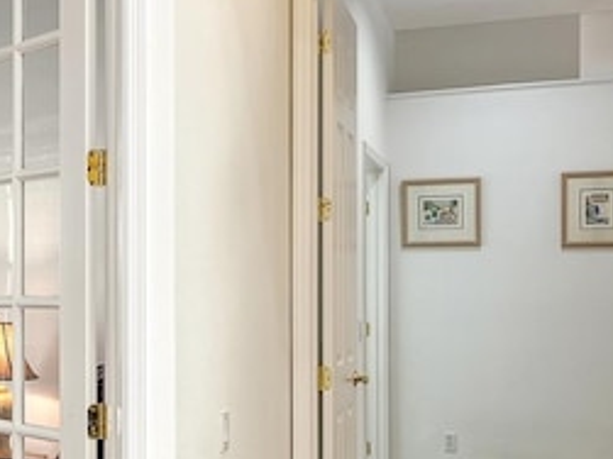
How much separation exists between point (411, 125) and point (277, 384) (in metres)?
3.37

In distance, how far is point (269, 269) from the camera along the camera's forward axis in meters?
3.12

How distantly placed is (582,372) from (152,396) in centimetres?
437

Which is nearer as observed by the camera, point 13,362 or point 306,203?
point 13,362

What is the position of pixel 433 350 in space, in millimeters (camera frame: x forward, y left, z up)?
(6176, -775, -760)

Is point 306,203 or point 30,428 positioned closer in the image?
point 30,428

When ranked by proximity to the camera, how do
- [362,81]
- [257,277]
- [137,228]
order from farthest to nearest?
[362,81]
[257,277]
[137,228]

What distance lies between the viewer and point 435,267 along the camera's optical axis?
20.4 ft

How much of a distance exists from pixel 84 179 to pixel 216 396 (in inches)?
28.3

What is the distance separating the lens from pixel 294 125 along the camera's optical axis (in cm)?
342

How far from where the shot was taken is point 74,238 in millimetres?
2218

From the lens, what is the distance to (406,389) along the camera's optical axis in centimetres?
618

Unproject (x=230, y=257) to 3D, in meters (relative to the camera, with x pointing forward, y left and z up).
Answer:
(2.71, 0.21, -0.08)

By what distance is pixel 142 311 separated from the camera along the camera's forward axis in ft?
6.95

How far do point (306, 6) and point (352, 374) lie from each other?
146 cm

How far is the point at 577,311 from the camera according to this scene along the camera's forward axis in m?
6.04

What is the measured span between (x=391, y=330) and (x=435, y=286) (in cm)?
39

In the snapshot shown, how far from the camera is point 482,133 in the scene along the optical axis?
6204 millimetres

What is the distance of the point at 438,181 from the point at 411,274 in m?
0.60

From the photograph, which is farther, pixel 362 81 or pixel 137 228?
pixel 362 81

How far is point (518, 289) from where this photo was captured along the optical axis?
6119 mm

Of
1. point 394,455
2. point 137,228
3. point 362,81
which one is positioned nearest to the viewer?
point 137,228

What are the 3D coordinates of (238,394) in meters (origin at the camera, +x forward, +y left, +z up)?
(2.75, 0.20, -0.47)
